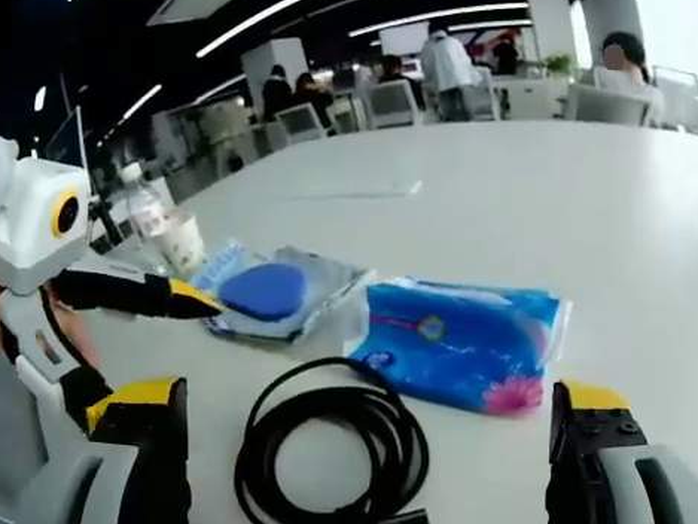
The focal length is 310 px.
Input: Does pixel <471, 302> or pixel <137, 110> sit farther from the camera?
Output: pixel <137, 110>
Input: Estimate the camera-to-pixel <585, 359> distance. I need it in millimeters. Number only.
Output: 159
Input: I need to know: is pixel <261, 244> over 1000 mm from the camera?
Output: No.
